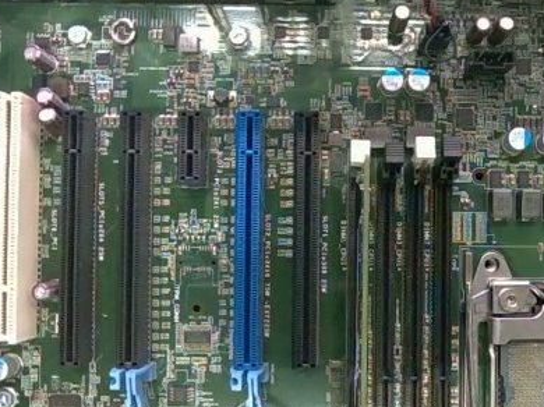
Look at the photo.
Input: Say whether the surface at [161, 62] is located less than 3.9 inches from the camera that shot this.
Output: No
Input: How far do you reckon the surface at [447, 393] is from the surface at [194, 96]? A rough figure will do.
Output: 6 inches
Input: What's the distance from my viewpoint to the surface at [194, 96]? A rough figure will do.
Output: 8 inches
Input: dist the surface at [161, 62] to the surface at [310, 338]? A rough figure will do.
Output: 4 inches
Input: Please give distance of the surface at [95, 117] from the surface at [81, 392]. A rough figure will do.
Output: 4 inches
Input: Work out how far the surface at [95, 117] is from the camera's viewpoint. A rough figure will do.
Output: 8 inches
